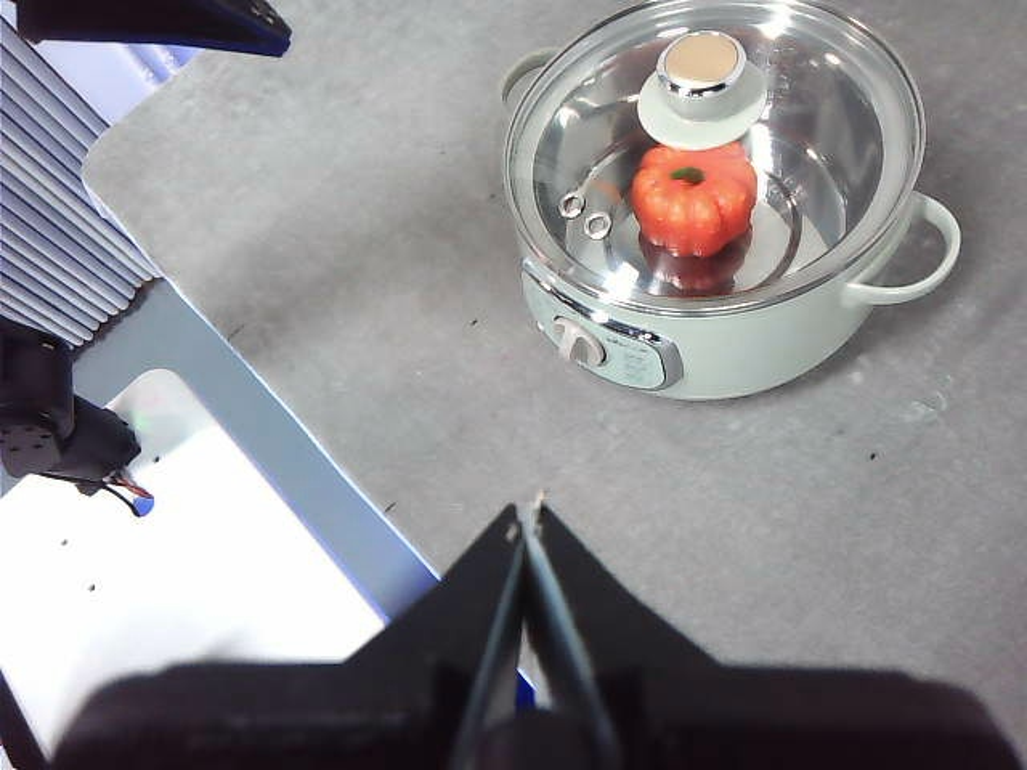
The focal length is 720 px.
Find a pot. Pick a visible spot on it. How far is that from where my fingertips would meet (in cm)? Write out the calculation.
Where the fingertips would meet: pixel (525, 522), depth ≈ 13.4 cm
Pot: pixel (832, 143), depth ≈ 46.7 cm
Ahead = object depth − fingertip depth = 46.7 − 13.4 = 33.3 cm
Right of the fingertips ≈ 19.6 cm
Down from the fingertips ≈ -18.0 cm
Distance = √(ahead² + right² + down²) = √(33.3² + 19.6² + (-18.0)²) = 42.6 cm
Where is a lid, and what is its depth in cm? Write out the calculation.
Location: (793, 79)
Opposite edges: (506, 157), (920, 157)
Size in the image = 920 − 506 = 414 px
Actual size ≈ 23.6 cm
Depth = focal length × actual size ÷ size in the image = 720 × 23.6 ÷ 414 = 41.0 cm
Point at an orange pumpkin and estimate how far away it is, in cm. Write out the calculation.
Location: (694, 196)
Opposite edges: (633, 203), (754, 198)
Size in the image = √((754 − 633)² + (203 − 198)²) = 121 px
Actual size ≈ 7.5 cm
Depth = focal length × actual size ÷ size in the image = 720 × 7.5 ÷ 121 = 44.6 cm
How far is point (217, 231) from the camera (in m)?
0.67
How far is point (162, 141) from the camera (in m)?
0.73
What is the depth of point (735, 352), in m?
0.41
